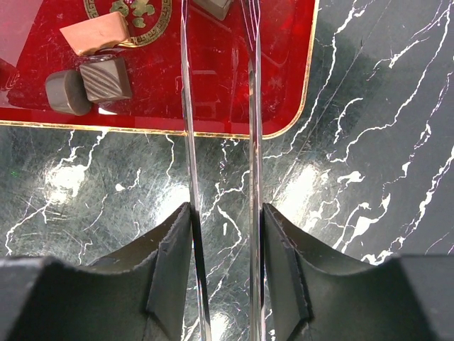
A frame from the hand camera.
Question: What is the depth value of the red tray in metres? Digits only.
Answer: 0.178

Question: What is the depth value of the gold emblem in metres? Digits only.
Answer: 0.182

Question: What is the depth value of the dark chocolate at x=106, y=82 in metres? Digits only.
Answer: 0.175

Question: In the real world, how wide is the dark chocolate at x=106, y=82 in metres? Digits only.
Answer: 0.027

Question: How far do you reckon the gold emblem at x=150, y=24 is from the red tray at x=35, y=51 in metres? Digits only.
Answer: 0.076

